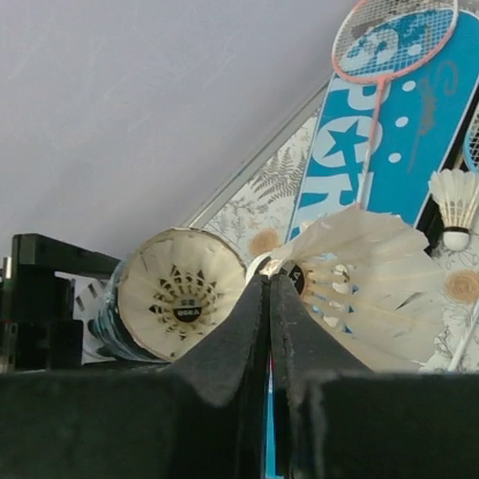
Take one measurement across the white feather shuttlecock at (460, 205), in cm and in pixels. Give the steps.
Real size ≈ 8.8 cm
Endpoints: (460, 170), (460, 249)
Apparent size = 249 - 170 = 79 px
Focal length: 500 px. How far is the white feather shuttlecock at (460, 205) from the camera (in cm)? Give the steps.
Distance from the camera = focal length · real size / apparent size = 500 · 8.8 / 79 = 55.7 cm
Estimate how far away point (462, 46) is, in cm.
69.0
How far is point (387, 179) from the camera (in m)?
0.640
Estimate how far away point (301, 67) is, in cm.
87.3
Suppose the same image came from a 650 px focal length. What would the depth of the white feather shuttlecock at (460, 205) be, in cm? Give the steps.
Distance from the camera = focal length · real size / apparent size = 650 · 8.8 / 79 = 72.4 cm
